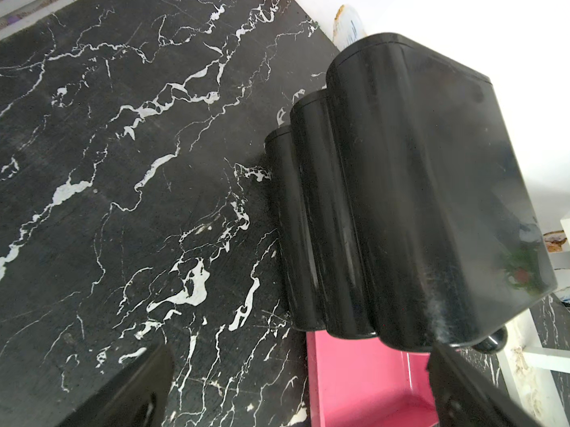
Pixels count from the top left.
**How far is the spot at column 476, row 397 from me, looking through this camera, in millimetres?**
72mm.

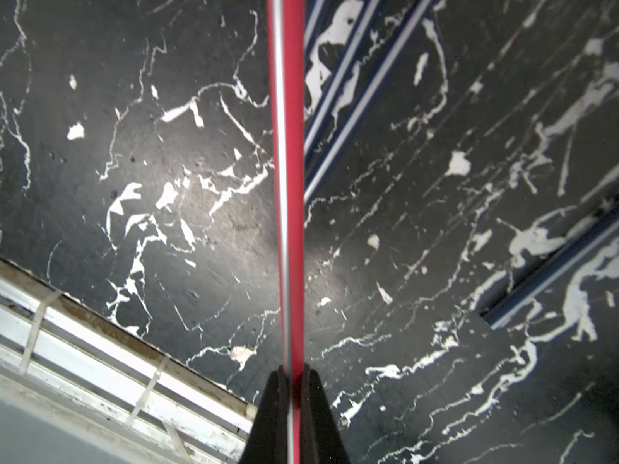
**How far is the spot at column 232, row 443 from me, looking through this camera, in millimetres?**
184mm.

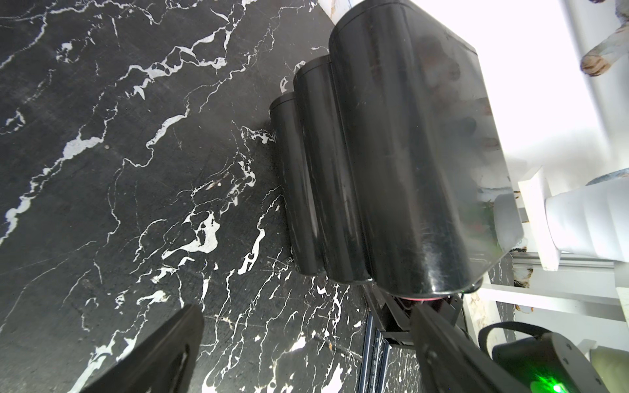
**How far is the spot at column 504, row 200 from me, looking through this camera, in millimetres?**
195mm.

